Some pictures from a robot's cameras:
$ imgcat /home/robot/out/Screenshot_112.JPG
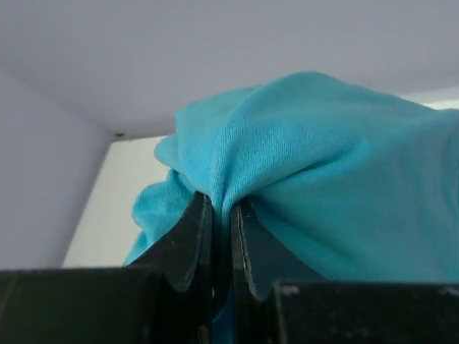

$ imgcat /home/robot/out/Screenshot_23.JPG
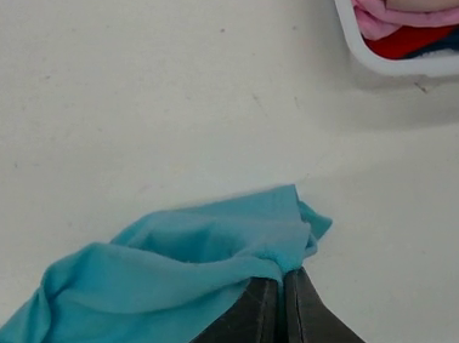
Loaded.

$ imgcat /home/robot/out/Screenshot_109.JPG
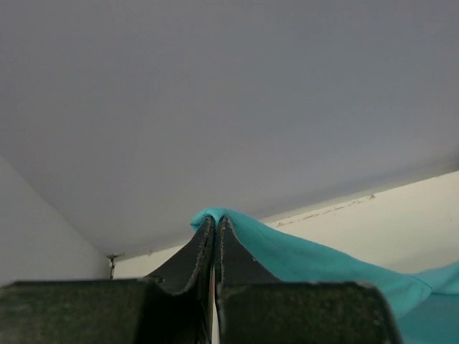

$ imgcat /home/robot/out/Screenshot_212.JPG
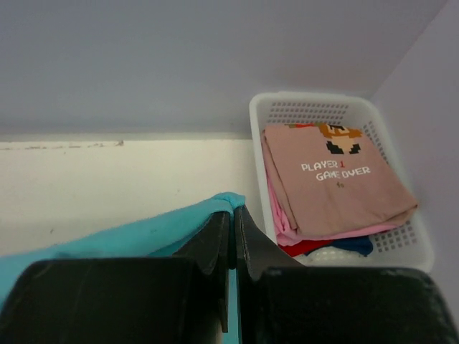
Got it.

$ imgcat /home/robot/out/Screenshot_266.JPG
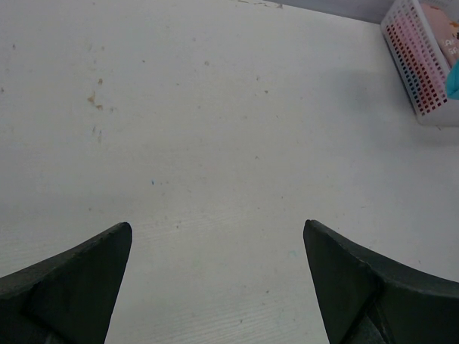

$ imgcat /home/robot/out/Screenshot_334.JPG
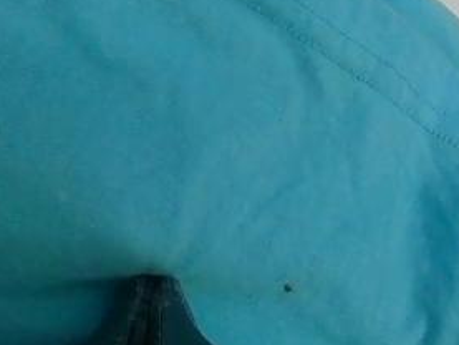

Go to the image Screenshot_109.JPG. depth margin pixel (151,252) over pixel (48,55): 322mm
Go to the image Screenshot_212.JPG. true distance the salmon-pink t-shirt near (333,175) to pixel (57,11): 476mm
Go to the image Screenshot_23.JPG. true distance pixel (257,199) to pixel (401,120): 172mm
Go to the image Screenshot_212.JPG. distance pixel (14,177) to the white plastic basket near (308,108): 565mm
